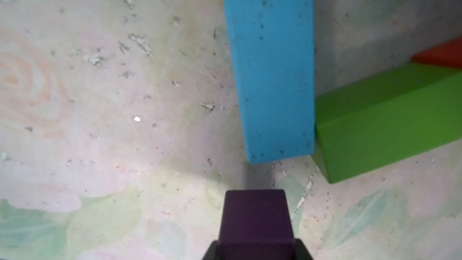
**Question:** gap between jaw tips and the glossy light-blue rectangular brick @ x=273, y=72? Report lengths in mm.
**Answer:** 71mm.

**Question:** How far are the fingers' ends from the small glossy purple cube @ x=253, y=222? Report lengths in mm.
**Answer:** 14mm.

